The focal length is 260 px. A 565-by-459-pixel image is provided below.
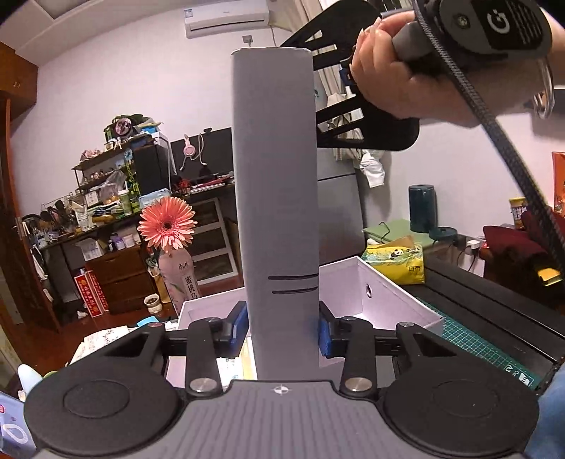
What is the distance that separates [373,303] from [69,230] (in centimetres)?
226.4

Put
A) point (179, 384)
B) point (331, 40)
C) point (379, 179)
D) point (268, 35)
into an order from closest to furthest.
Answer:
1. point (331, 40)
2. point (179, 384)
3. point (379, 179)
4. point (268, 35)

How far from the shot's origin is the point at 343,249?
1.875 metres

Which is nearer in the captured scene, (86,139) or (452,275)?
(452,275)

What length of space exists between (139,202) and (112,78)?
1.316 m

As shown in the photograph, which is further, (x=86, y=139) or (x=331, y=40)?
(x=86, y=139)

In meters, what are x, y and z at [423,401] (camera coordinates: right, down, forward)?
(0.035, 0.038, 0.049)

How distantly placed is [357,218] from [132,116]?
6.370ft

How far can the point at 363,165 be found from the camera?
1.487 m

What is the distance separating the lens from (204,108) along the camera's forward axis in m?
1.873

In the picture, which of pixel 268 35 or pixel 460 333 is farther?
pixel 268 35

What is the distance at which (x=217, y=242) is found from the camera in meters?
2.013

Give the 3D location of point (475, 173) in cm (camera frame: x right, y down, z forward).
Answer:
(82.6, -31.4, 87.1)

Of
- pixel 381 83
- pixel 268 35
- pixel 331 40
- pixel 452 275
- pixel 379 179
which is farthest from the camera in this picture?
pixel 268 35

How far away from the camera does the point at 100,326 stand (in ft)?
5.234

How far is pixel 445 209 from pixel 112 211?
2.095 meters

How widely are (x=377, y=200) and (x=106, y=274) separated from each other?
2.054m

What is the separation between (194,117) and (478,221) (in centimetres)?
206.7

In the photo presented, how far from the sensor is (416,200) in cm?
114.7

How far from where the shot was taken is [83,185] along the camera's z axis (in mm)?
1669

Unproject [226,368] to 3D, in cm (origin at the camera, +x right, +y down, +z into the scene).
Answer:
(-8.2, 17.8, 35.0)

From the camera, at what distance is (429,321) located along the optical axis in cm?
23.9

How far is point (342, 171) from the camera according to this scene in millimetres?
1710
